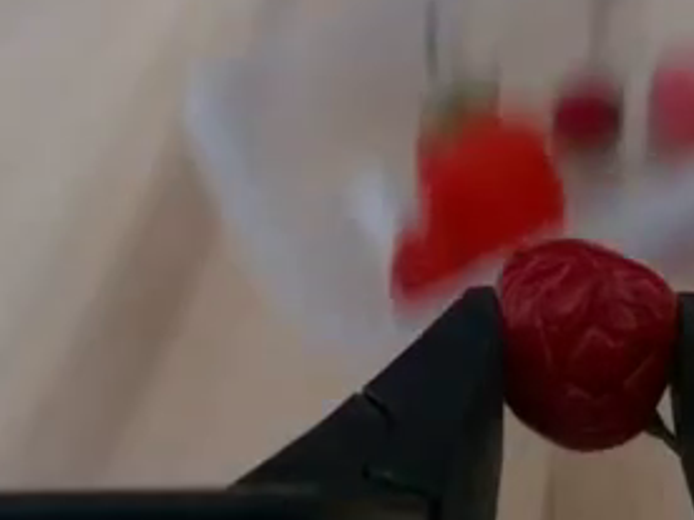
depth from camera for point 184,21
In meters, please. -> ~0.347 m
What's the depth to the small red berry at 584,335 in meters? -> ~0.092 m
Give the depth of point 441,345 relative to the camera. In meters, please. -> ~0.088 m
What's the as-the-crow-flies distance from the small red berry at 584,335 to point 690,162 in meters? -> ~0.163 m
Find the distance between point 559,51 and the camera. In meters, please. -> ~0.277 m
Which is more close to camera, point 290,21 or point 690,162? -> point 690,162
